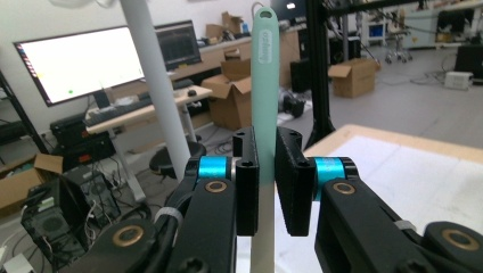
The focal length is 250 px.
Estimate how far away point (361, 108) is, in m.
2.693
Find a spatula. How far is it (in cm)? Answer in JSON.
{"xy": [264, 85], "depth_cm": 10.6}
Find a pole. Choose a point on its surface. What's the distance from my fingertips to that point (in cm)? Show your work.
Where the fingertips would meet: pixel (262, 152), depth ≈ 11.4 cm
Pole: pixel (158, 90), depth ≈ 21.6 cm
Forward = object depth − fingertip depth = 21.6 − 11.4 = 10.2 cm
Right of the fingertips ≈ -8.2 cm
Down from the fingertips ≈ -4.8 cm
Total distance = √(forward² + right² + down²) = √(10.2² + (-8.2)² + (-4.8)²) = 13.9 cm
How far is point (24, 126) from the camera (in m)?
2.246
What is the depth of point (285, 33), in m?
3.445
